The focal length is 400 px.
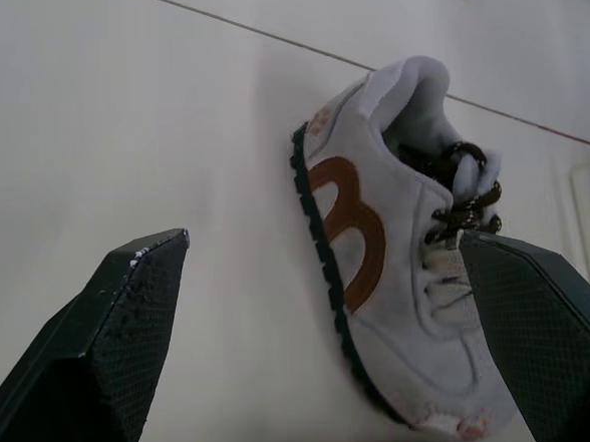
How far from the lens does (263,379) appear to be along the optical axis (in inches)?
6.26

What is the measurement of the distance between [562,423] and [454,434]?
113 mm

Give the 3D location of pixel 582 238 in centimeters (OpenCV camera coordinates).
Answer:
(21.0, 1.3, 28.9)

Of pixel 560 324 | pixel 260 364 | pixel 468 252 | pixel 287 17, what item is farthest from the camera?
pixel 287 17

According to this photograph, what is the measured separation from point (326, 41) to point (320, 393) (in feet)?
0.631

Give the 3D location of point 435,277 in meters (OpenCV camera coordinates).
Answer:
(0.055, 0.022, 0.157)

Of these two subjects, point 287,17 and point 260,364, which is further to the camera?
point 287,17

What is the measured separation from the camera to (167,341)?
8.6 centimetres

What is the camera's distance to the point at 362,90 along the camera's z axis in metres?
0.167

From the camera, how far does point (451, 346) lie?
0.158 metres

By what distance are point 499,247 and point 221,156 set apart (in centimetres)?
13.3

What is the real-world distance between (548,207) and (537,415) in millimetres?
255

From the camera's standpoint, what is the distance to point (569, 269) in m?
0.072

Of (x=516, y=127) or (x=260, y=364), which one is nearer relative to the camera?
(x=260, y=364)

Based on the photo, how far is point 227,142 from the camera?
0.189m

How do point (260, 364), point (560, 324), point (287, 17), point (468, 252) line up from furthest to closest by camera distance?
point (287, 17) > point (260, 364) > point (468, 252) > point (560, 324)

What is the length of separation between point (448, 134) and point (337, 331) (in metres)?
0.101

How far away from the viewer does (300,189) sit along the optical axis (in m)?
0.198

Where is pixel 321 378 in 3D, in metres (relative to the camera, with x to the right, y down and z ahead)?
(0.011, 0.067, 0.170)

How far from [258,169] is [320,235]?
44mm

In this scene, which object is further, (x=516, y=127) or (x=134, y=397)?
(x=516, y=127)

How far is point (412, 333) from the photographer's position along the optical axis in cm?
16.0

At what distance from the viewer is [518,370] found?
77 millimetres
